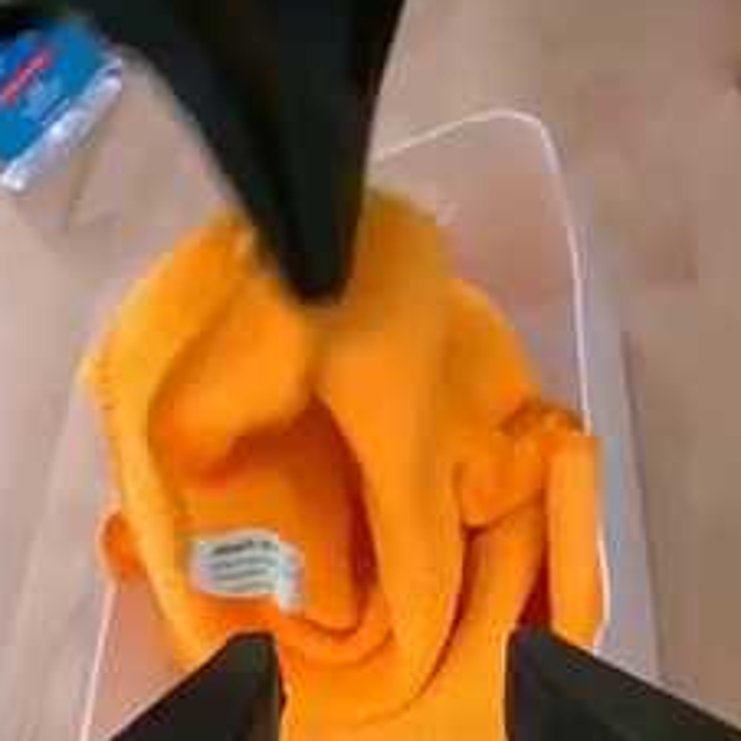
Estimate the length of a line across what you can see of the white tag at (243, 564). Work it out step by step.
Physical size ≈ 2.6 cm
Opposite edges: (195, 553), (300, 577)
Apparent size = √((300 - 195)² + (577 - 553)²) = 108 px
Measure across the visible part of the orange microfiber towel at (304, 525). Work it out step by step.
Physical size ≈ 11.1 cm
Opposite edges: (166, 625), (525, 366)
Apparent size = √((525 - 166)² + (625 - 366)²) = 443 px
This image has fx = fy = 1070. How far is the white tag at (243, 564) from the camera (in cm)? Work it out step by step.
Depth = focal length · physical size / apparent size = 1070 · 2.6 / 108 = 25.8 cm
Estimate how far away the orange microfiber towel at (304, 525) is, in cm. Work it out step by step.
Depth = focal length · physical size / apparent size = 1070 · 11.1 / 443 = 26.8 cm
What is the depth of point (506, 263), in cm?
34.4
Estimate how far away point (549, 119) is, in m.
0.42
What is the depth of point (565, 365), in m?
0.35
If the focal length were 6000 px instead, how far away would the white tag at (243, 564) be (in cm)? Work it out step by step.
Depth = focal length · physical size / apparent size = 6000 · 2.6 / 108 = 144.4 cm
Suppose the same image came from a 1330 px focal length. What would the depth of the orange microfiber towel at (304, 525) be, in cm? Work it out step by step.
Depth = focal length · physical size / apparent size = 1330 · 11.1 / 443 = 33.3 cm
